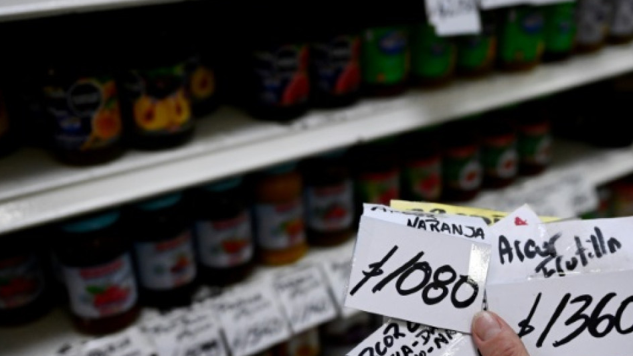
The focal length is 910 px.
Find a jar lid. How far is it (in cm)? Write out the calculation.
Position in the image: (92, 222)
Edge pixels: (61, 229), (120, 214)
Size in pixels = sqrt((120 - 61)^2 + (229 - 214)^2) = 61 px
Real size ≈ 5.5 cm
Distance = focal length * real size / size in pixels = 910 * 5.5 / 61 = 82.0 cm
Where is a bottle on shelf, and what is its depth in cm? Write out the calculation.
Position in the image: (98, 273)
Edge pixels: (87, 217), (108, 333)
Size in pixels = sqrt((108 - 87)^2 + (333 - 217)^2) = 118 px
Real size ≈ 11.0 cm
Distance = focal length * real size / size in pixels = 910 * 11.0 / 118 = 84.8 cm
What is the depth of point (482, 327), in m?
0.61
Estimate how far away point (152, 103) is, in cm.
84.0
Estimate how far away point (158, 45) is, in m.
0.85
